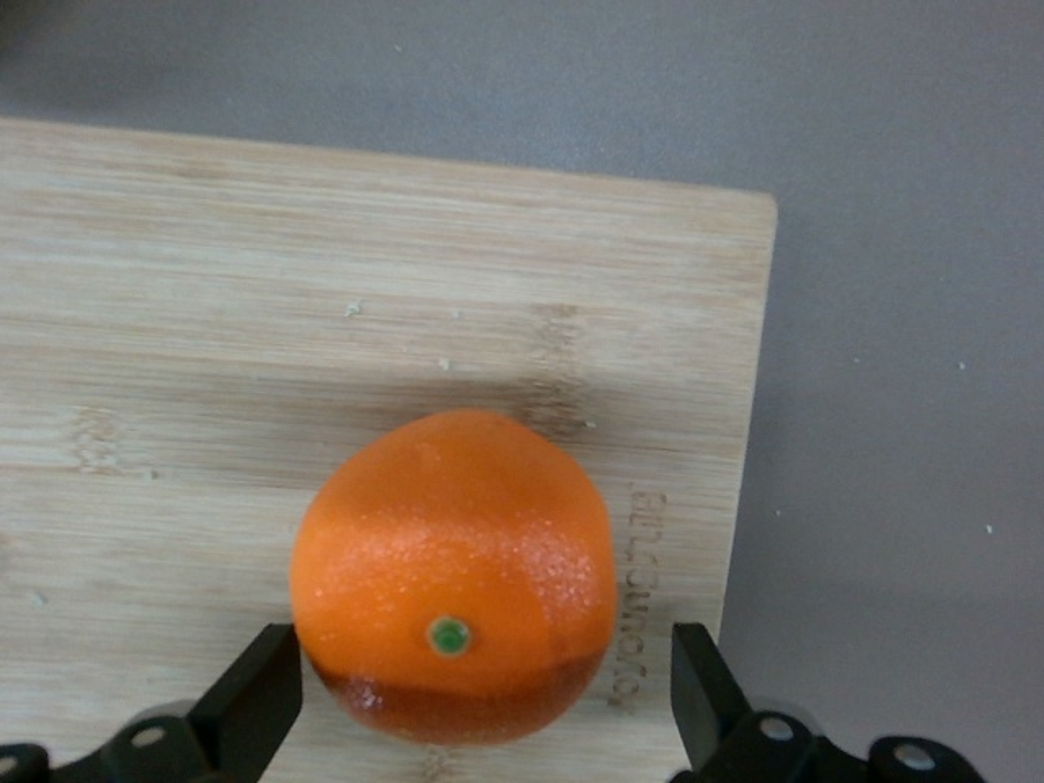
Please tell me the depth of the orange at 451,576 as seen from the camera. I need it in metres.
0.119
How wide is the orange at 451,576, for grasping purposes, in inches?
2.7
